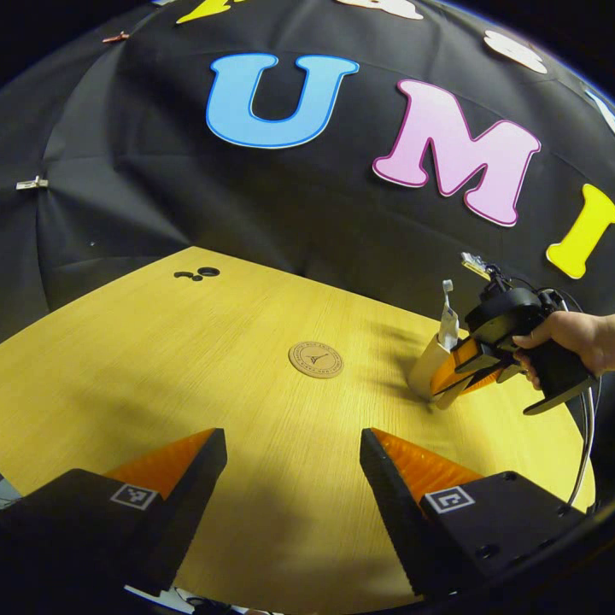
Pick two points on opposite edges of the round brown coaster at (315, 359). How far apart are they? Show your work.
Real size ≈ 9.1 cm
Edge pixels: (288, 352), (342, 366)
Size in pixels = √((342 − 288)² + (366 − 352)²) = 56 px
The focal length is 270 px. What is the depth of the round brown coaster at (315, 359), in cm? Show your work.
Depth = focal length × real size / size in pixels = 270 × 9.1 / 56 = 43.9 cm
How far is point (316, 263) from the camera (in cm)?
65.7
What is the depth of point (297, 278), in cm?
68.2
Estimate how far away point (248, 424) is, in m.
0.292
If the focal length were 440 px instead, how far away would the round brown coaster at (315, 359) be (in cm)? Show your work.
Depth = focal length × real size / size in pixels = 440 × 9.1 / 56 = 71.5 cm
